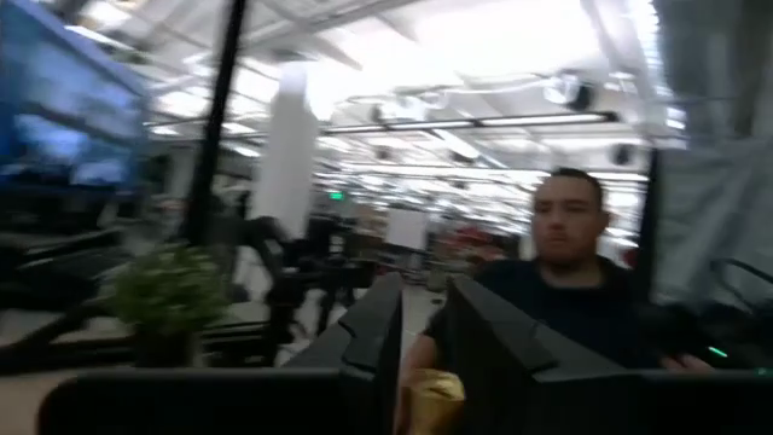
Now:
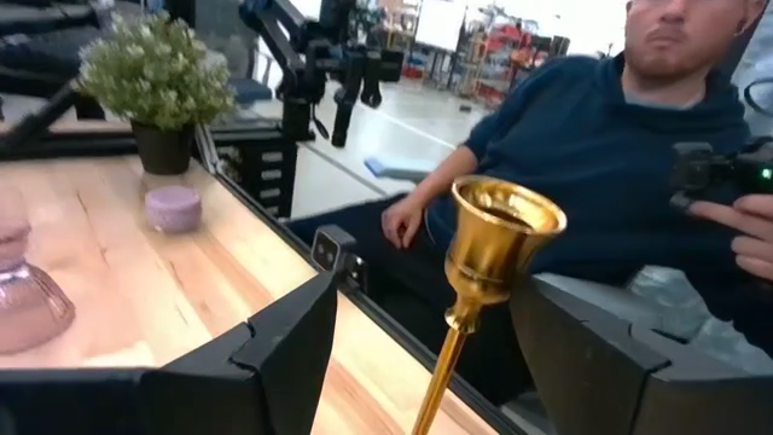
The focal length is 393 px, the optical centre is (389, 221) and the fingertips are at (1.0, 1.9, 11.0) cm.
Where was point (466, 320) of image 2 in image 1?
out of view
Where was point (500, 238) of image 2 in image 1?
[437, 412]
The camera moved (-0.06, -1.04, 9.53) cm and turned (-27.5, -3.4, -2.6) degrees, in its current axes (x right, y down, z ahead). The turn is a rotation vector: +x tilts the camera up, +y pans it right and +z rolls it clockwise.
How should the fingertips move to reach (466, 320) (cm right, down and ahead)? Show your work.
Same point in image 1: out of view, so can't triangulate
Depth by eye ~ 11.2 cm
Right of the camera = (x - centre x) * depth / focal length = (466 - 389) * 11.2 / 393 = 2.2 cm
Down from the camera = (y - centre y) * depth / focal length = (320 - 221) * 11.2 / 393 = 2.8 cm
From the fingertips = (right, down, depth) - fingertips = (2.2, 2.8, 11.2) - (1.0, 1.9, 11.0) = (1.2, 0.9, 0.2) cm
Between the fingers? yes
